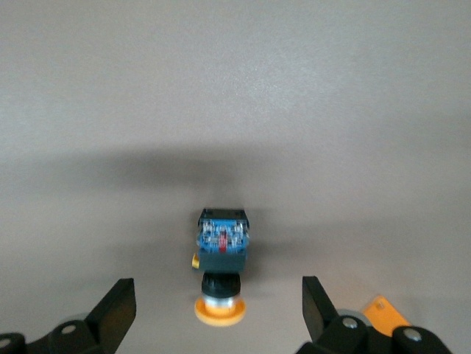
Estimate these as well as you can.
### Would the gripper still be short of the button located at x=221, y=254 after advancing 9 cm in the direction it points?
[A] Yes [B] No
B

